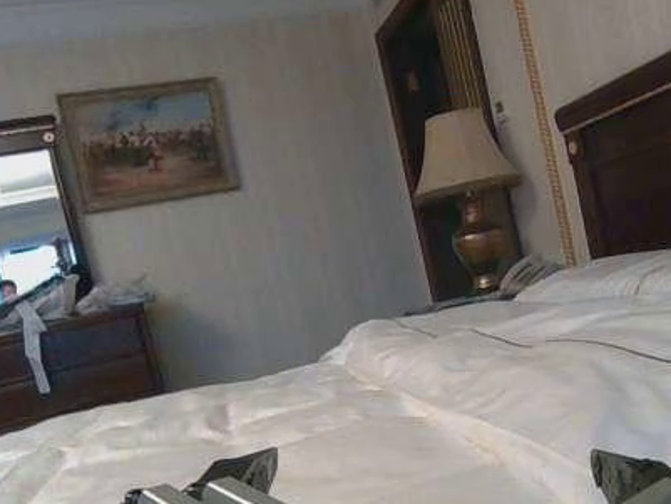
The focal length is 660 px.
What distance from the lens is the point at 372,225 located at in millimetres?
3913

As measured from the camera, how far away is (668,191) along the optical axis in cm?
177.2

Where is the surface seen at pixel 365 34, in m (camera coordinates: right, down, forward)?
(0.192, -1.280, 3.992)

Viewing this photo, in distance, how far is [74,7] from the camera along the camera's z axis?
3.629 m

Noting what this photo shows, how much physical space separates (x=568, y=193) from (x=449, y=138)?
1.662 ft

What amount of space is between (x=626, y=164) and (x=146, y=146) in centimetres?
256.4

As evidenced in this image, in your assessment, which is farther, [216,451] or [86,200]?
[86,200]

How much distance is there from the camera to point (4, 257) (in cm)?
342.8

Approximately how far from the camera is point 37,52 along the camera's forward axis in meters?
3.574

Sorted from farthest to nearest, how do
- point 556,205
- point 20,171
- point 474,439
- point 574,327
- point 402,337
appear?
point 20,171 → point 556,205 → point 402,337 → point 574,327 → point 474,439

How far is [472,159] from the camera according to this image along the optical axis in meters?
2.483

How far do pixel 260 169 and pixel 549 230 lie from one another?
182.0 centimetres

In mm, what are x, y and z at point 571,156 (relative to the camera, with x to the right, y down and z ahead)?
(795, -321, 2163)

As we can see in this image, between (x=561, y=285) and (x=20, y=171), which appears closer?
(x=561, y=285)

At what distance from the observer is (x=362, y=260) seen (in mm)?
3877

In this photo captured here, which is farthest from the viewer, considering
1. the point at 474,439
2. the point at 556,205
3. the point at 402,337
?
the point at 556,205

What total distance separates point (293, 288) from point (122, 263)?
0.910 meters

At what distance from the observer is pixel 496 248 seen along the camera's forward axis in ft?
8.440

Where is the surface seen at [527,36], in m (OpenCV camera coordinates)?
(0.711, -0.792, 2.412)

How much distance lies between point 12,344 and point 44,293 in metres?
0.257

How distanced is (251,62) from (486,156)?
181.1 centimetres

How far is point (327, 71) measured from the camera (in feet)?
12.850
